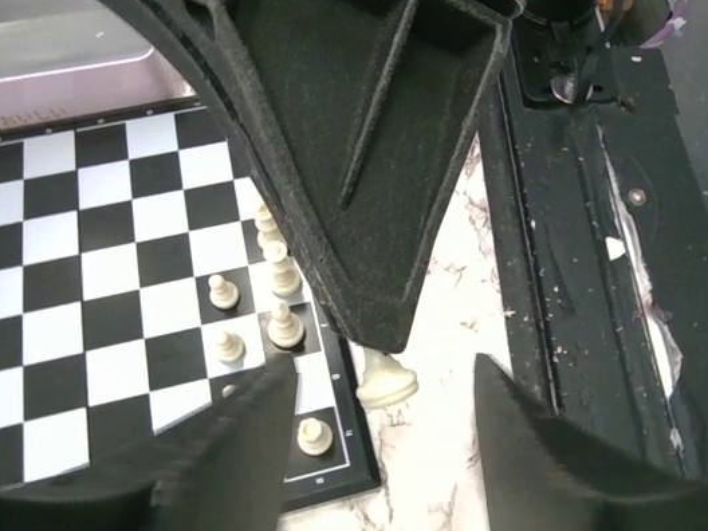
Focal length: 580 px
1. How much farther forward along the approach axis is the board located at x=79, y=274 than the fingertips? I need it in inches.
~5.7 inches
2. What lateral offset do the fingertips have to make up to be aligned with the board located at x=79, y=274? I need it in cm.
left 18.4 centimeters
